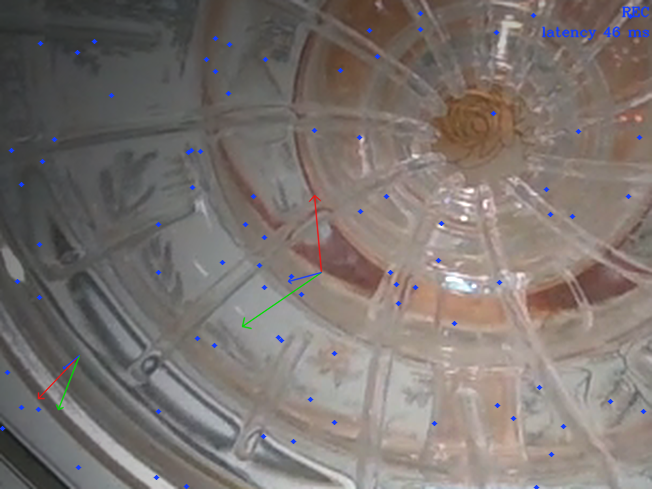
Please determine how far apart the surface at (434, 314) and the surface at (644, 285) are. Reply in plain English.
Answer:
Looks like 3.7cm.
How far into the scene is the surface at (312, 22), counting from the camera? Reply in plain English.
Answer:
The depth is 15.3cm.
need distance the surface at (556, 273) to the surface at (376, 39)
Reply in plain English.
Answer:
About 5.3cm, straight-line.
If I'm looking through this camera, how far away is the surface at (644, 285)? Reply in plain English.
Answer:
Its depth is about 13.8cm.
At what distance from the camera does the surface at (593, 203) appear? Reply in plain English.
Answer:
Estimated at 14.3cm.
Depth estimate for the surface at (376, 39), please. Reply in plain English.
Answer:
15.2cm or so.
